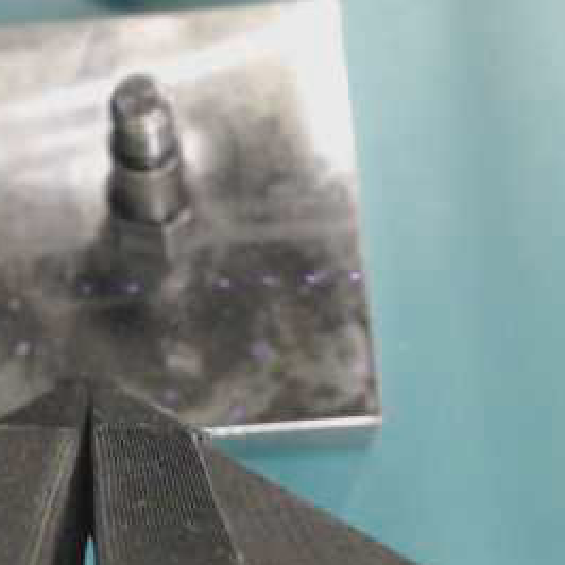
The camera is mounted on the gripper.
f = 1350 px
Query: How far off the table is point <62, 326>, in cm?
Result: It's 2.2 cm up.
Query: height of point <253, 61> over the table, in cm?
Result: It's 2.2 cm up.
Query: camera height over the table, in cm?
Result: The camera is at 29.8 cm.
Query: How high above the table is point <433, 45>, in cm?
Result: Its height is 0.0 cm.
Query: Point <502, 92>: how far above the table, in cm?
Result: Its height is 0.0 cm.
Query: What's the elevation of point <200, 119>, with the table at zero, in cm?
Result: It's 2.2 cm up.
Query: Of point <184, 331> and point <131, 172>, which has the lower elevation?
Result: Point <184, 331> is lower.
